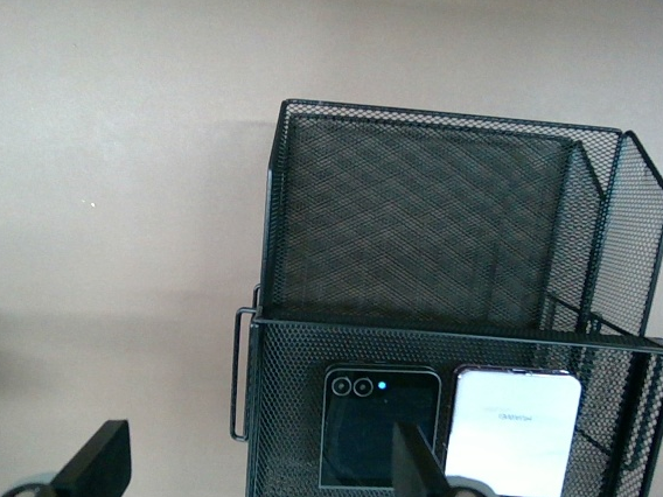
I need the distance from the fingertips to the phone at <515, 414>. (in centimetres) 18.6cm.
